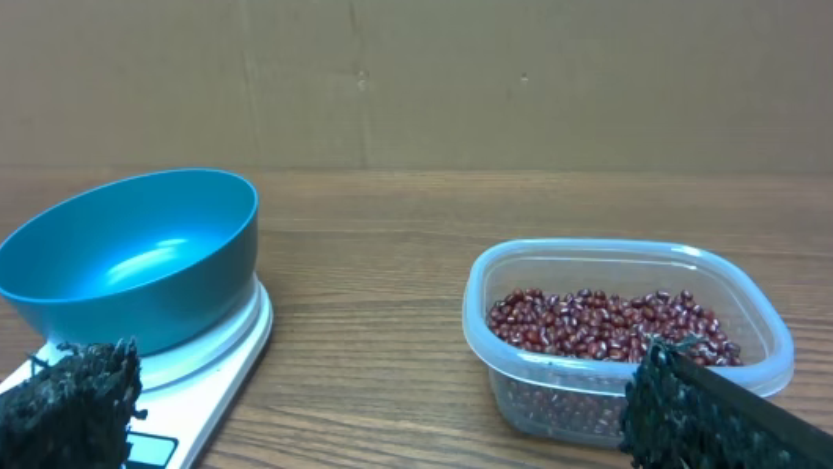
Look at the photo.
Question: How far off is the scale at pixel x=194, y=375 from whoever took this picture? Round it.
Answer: 12 inches from the camera.

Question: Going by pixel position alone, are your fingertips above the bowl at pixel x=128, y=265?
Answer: No.

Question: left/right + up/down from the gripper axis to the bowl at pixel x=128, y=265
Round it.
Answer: The gripper should go 8 inches left and 6 inches down.

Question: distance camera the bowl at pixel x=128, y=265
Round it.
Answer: 16 inches or so.

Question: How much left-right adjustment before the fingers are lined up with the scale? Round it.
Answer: 5 inches left, approximately.

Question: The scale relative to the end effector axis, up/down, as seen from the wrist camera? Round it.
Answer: I'd say 7 inches down.

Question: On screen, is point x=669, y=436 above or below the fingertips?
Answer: Point x=669, y=436 appears below the fingertips in the image.

